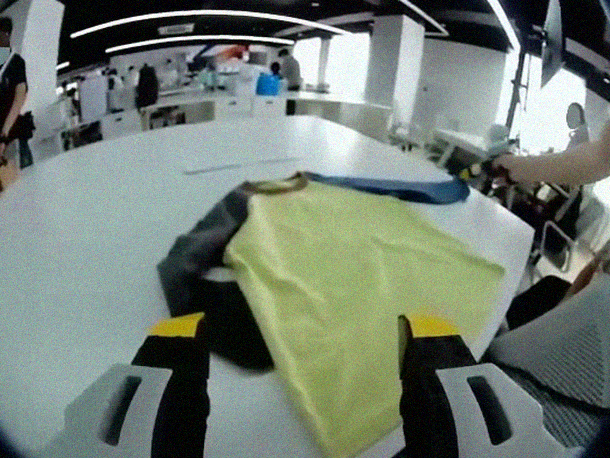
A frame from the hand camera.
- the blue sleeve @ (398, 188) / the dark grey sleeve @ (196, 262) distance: 405 millimetres.
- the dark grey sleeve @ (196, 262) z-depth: 242 millimetres.
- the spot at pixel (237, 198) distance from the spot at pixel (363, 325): 264 millimetres.
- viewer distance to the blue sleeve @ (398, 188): 466 millimetres.
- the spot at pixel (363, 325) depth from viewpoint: 219 millimetres.
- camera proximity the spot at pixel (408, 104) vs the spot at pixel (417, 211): The spot at pixel (417, 211).
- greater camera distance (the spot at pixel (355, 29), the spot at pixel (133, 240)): The spot at pixel (355, 29).
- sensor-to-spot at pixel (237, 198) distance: 364 millimetres.
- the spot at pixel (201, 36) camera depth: 4126 millimetres.
